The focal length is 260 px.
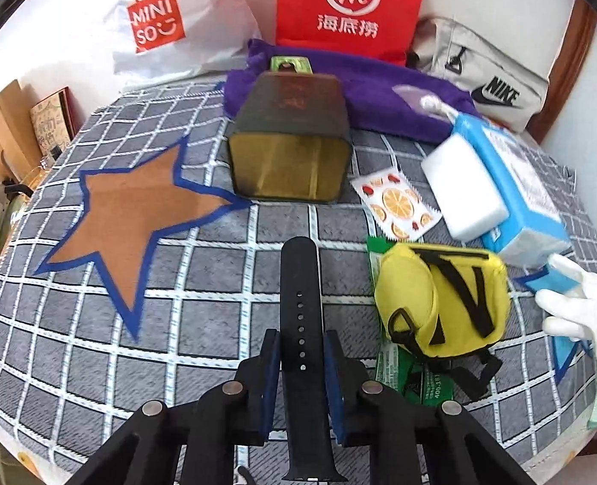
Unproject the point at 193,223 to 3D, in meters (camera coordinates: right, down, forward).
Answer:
(-0.076, -0.015, 0.180)

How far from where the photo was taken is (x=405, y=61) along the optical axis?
36.0 cm

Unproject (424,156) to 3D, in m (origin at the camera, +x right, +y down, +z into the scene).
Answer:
(0.136, -0.097, 0.254)

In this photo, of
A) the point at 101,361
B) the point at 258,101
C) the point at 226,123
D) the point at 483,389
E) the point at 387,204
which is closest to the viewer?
the point at 483,389

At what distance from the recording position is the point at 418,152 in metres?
0.255

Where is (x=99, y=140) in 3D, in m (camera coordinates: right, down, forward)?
(-0.246, -0.136, 0.242)

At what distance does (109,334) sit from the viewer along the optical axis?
13.0cm

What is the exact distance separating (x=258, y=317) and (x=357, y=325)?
58mm

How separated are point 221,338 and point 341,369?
0.259 feet

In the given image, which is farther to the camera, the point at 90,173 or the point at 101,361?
the point at 90,173

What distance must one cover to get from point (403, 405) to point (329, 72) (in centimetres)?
43.4

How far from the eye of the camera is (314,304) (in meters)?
0.129

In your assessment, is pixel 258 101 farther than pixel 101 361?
Yes

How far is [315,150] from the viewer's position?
15.8 cm

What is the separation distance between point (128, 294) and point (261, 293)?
9.1 centimetres

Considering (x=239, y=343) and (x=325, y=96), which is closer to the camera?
(x=239, y=343)

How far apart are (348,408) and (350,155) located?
14.2 cm

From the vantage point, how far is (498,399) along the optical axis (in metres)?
0.121

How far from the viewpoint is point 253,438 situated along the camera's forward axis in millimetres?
59

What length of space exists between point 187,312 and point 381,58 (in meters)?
0.469

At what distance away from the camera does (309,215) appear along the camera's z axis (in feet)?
0.624

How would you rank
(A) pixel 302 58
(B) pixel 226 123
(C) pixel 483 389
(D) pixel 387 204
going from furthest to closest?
(A) pixel 302 58, (B) pixel 226 123, (D) pixel 387 204, (C) pixel 483 389

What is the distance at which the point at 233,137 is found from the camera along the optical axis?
152 mm
